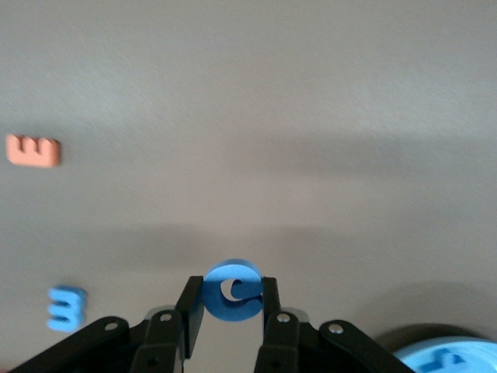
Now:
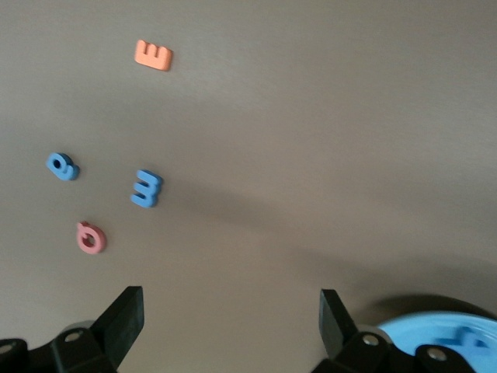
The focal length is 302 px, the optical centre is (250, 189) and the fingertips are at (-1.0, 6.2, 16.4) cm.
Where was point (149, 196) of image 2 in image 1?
[73, 317]
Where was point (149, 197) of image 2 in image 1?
[74, 318]
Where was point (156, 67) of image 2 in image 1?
[42, 166]
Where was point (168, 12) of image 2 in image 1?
[39, 95]
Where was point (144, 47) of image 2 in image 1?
[18, 143]
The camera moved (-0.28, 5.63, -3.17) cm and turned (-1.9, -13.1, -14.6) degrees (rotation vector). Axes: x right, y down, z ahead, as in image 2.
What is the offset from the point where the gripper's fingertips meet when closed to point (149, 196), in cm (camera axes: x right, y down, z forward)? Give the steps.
In image 1: (73, 317)
Lens distortion: small
Corrected for the turn = (73, 317) rotated by (1.9, 13.1, 14.6) degrees = (135, 258)
Shift in y = 258 - 196 = 62 px
Pixels from centre = 258 - 189 = 69 px
Depth = (focal length * move down - pixels from centre * move ahead) / shift = (302 * 5.63 - 69 * (-3.17)) / 62 = (1700.26 - (-218.73)) / 62 = 1918.99 / 62 = 31.0 cm
Right of the camera = (x - centre x) * depth / focal length = (149 - 250) * 31.0 / 302 = -10.4 cm
Down from the camera = (y - centre y) * depth / focal length = (196 - 189) * 31.0 / 302 = 0.7 cm
Offset = (right, down, depth) - fingertips = (-10.4, 0.7, 31.0) - (-1.0, 6.2, 16.4) = (-9.4, -5.5, 14.6) cm
Would closing now pinch that exact spot? no
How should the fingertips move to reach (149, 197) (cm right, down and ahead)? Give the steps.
In image 1: (74, 318)
Lens distortion: small
Corrected for the turn = (74, 318) rotated by (1.9, 13.1, 14.6) degrees = (136, 259)
Shift in y = 259 - 197 = 62 px
Pixels from centre = 259 - 189 = 70 px
Depth = (focal length * move down - pixels from centre * move ahead) / shift = (302 * 5.63 - 70 * (-3.17)) / 62 = (1700.26 - (-221.9)) / 62 = 1922.16 / 62 = 31.0 cm
Right of the camera = (x - centre x) * depth / focal length = (149 - 250) * 31.0 / 302 = -10.4 cm
Down from the camera = (y - centre y) * depth / focal length = (197 - 189) * 31.0 / 302 = 0.8 cm
Offset = (right, down, depth) - fingertips = (-10.4, 0.8, 31.0) - (-1.0, 6.2, 16.4) = (-9.4, -5.4, 14.6) cm
Would closing now pinch that exact spot? no
